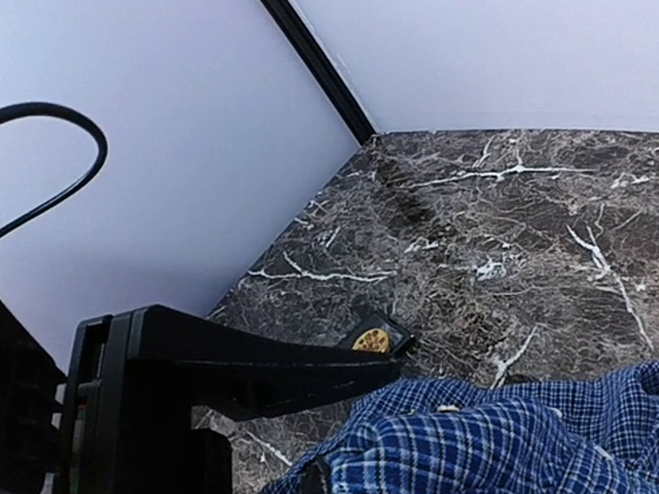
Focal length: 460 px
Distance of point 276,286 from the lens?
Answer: approximately 25.9 inches
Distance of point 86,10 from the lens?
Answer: approximately 21.7 inches
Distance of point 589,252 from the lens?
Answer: approximately 15.2 inches
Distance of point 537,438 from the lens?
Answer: approximately 4.1 inches
